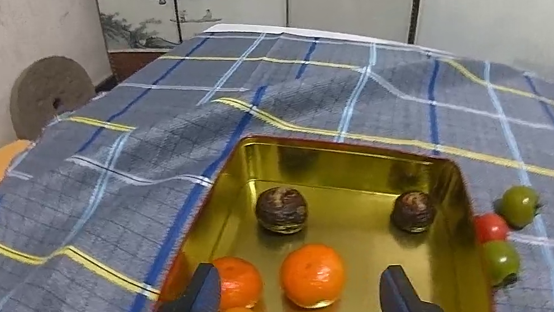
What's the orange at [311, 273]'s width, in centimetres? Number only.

3.9

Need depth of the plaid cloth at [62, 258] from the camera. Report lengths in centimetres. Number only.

20.1

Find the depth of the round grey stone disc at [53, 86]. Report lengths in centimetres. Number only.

120.2

